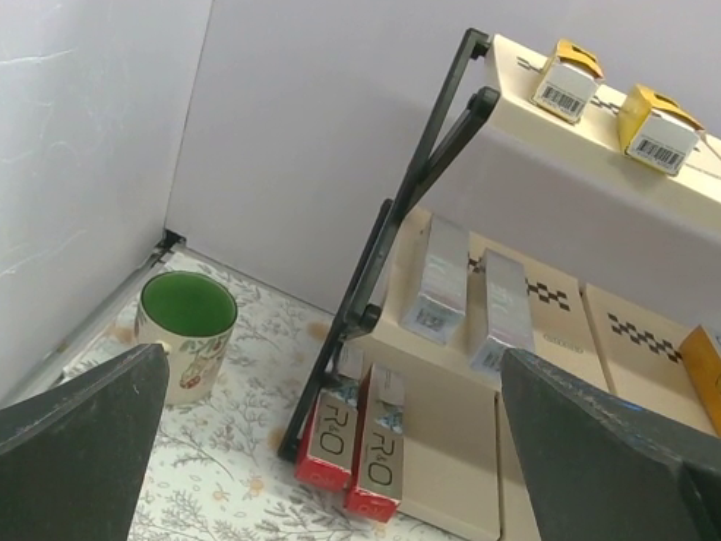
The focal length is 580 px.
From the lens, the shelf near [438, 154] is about 0.482 m away.
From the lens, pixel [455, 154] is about 0.458 m away.
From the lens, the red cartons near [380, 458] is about 0.582 m away.
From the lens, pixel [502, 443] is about 0.731 m away.
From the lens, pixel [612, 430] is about 0.092 m away.
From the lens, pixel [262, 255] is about 0.844 m away.
